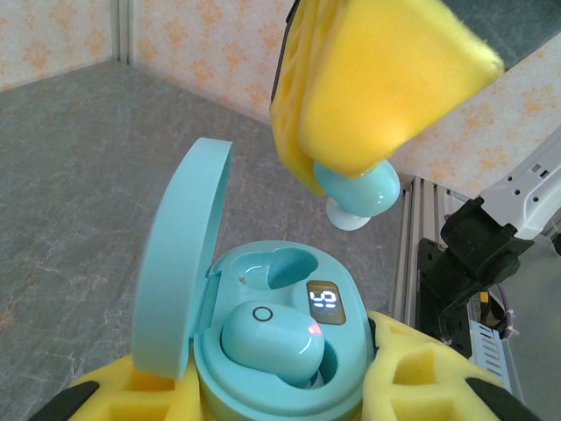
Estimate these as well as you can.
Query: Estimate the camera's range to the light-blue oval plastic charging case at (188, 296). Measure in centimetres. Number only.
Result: 5.7
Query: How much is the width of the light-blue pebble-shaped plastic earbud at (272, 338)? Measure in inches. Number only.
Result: 0.5
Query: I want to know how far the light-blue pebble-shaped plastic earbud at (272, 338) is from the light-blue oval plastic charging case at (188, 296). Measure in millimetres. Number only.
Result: 19
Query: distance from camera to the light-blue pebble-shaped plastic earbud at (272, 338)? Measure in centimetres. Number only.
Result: 6.5
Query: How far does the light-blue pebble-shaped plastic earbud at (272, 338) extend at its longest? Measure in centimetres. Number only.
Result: 2.0
